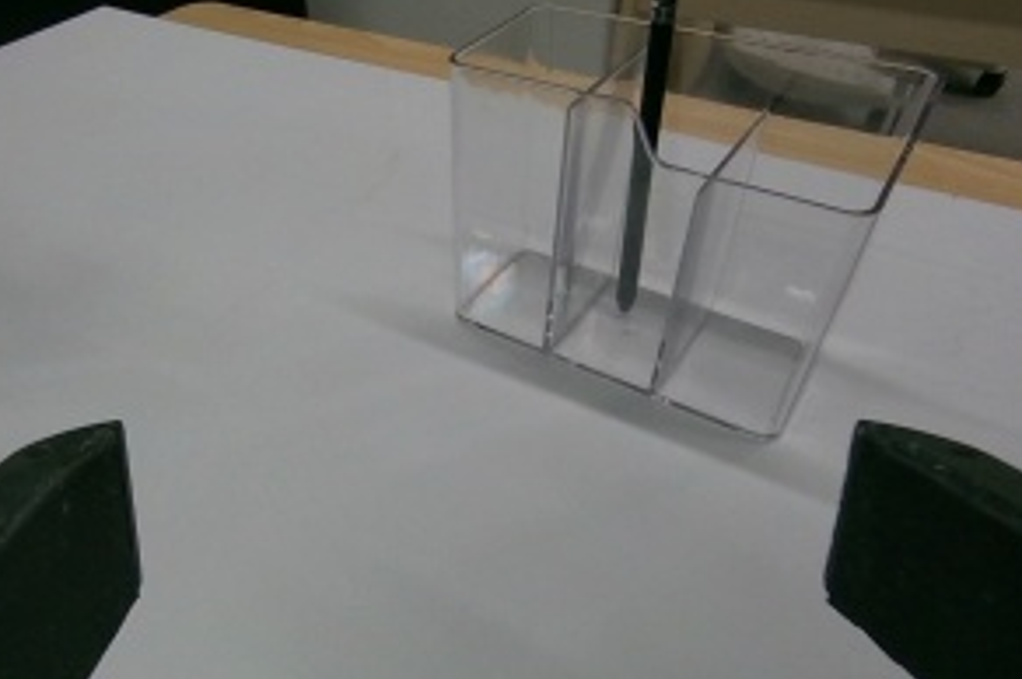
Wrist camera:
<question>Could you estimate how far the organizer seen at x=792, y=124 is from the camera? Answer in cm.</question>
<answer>23.8cm</answer>
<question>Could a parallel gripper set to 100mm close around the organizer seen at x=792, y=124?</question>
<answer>Nope</answer>
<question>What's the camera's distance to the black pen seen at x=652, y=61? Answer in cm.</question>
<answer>24.3cm</answer>
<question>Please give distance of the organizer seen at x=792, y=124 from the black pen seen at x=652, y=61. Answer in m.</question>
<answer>0.048m</answer>
